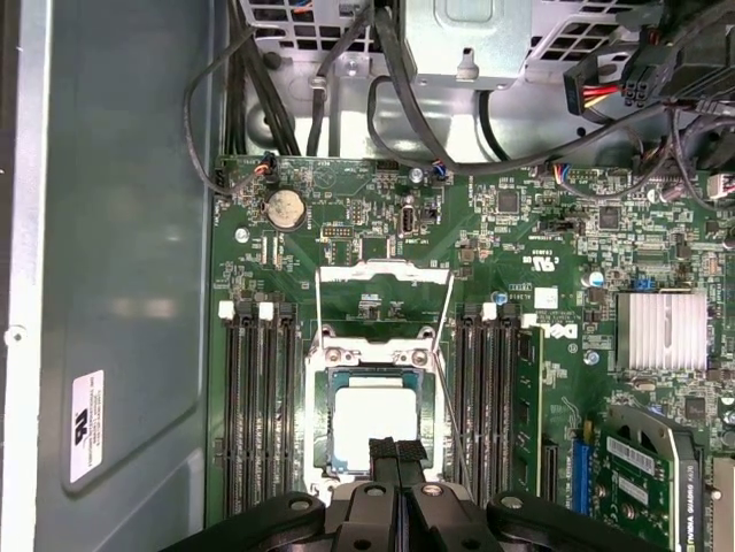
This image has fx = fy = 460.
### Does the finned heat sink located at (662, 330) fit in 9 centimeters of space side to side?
Yes.

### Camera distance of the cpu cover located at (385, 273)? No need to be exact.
24 centimeters.

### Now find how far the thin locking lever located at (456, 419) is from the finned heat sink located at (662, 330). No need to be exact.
12 centimeters.

